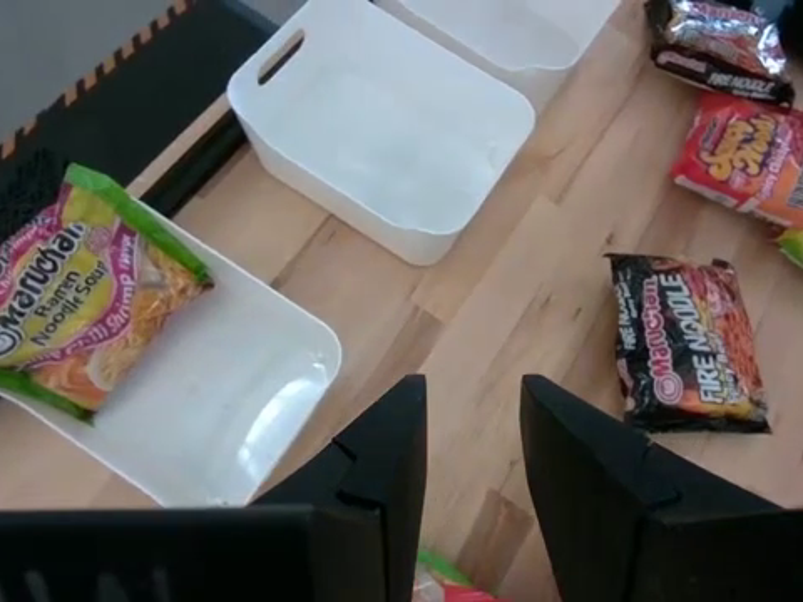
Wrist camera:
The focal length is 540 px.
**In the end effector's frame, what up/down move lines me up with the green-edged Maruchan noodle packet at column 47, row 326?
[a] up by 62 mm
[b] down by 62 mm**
b

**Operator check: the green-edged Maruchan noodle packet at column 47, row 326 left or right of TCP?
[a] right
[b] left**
b

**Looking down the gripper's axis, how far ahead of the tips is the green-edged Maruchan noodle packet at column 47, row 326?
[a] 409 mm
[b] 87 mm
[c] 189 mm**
c

